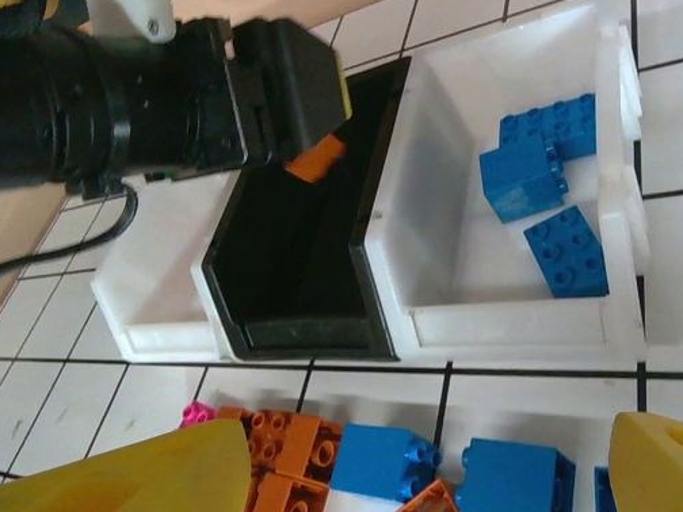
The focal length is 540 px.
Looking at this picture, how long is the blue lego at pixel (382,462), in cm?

Approximately 4.8 cm.

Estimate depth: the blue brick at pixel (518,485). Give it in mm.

It's 216 mm away.

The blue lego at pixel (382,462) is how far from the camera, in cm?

That's 25.1 cm.

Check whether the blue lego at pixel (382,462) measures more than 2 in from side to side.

No

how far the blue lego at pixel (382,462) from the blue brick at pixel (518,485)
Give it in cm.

Straight line: 6.7 cm.

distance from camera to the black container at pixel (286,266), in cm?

Maybe 37.2 cm.

